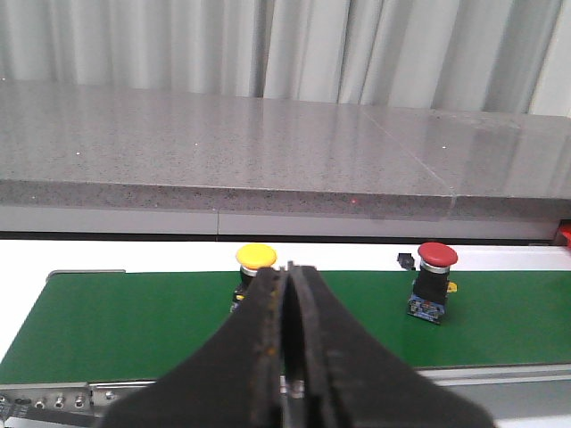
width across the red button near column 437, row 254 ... 4 cm
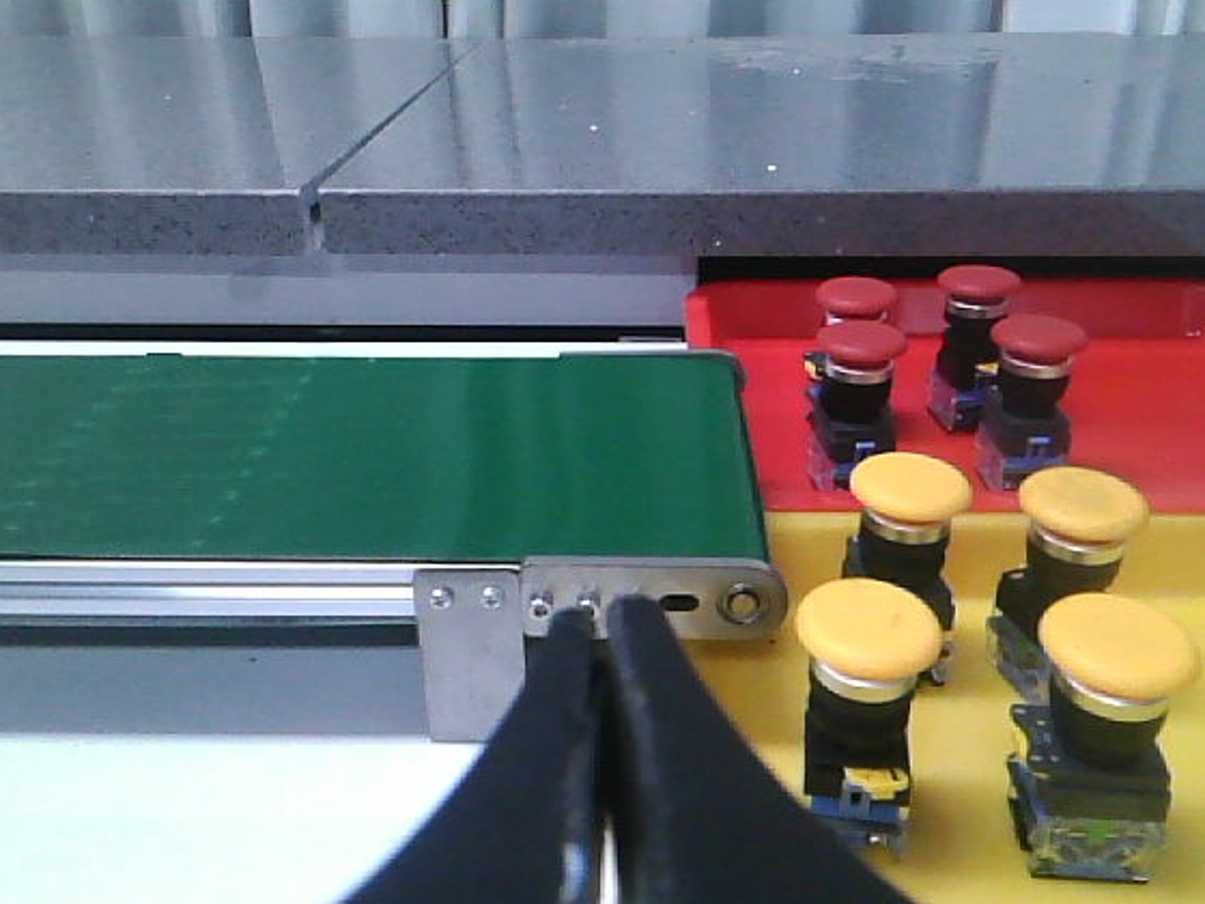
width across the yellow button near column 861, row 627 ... 4 cm
